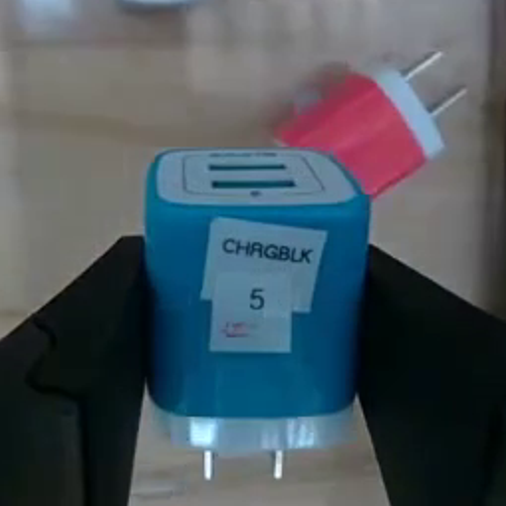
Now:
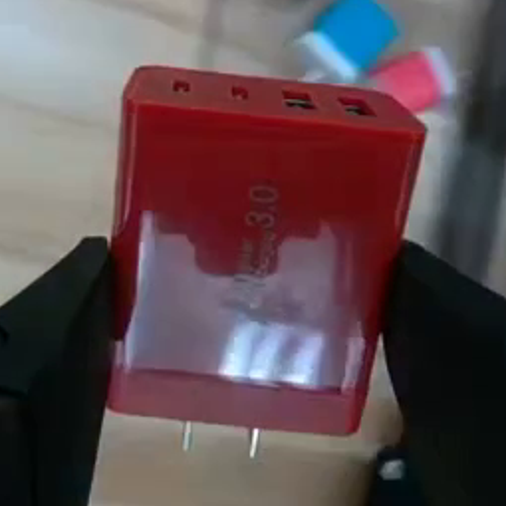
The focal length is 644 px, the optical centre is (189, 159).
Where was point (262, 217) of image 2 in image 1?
moved
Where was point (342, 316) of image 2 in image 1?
moved
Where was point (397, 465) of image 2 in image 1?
out of view
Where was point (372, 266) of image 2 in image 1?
on the gripper
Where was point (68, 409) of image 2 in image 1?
on the gripper
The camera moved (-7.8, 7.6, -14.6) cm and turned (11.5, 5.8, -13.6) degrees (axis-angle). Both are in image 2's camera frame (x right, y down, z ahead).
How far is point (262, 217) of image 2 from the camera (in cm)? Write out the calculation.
Match in image 1: it moved, so can't triangulate
Estimated depth ≈ 9.3 cm
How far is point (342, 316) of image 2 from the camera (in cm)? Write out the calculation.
Match in image 1: it moved, so can't triangulate
Estimated depth ≈ 9.7 cm
